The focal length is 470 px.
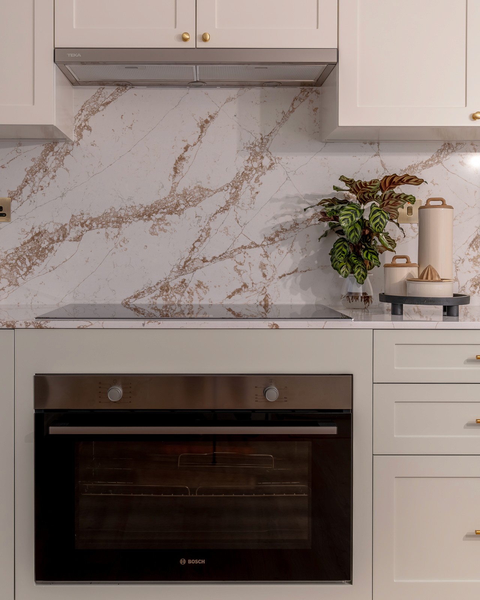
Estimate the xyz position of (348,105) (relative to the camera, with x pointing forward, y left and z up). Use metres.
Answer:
(1.60, -0.37, 0.67)

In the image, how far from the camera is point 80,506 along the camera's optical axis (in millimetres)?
1404

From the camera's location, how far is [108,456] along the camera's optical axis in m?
1.41

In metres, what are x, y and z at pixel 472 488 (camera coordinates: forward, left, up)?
(1.42, -0.71, -0.57)

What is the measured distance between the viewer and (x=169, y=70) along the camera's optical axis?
168 centimetres

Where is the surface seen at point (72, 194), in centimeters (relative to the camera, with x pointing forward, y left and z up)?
(190, 68, 43)

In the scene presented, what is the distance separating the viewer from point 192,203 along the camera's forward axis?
1904 mm

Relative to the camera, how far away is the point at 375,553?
1415 mm

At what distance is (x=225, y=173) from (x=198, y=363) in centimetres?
87

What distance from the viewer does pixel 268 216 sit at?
1914mm

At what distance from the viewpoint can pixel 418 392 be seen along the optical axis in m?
1.42

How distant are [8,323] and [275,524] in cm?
101

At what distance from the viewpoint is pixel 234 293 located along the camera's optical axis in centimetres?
193

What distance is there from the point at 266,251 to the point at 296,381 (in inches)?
27.3

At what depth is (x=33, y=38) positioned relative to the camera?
157 cm

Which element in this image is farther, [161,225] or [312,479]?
[161,225]

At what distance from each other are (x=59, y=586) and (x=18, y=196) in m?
1.42

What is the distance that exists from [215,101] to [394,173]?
0.79 metres

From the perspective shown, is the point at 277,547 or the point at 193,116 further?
the point at 193,116

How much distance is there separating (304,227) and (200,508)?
1.13 m
